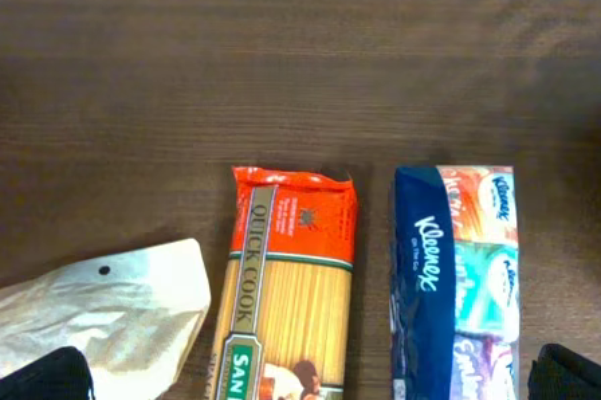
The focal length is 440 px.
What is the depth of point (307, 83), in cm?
37.5
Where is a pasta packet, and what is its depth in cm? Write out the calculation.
Position in the image: (278, 352)
Edges: (218, 311), (346, 324)
Apparent size = √((346 - 218)² + (324 - 311)²) = 129 px
Real size ≈ 8.2 cm
Distance from the camera = focal length · real size / apparent size = 440 · 8.2 / 129 = 28.0 cm
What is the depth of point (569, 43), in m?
0.371
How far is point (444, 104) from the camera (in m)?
0.358
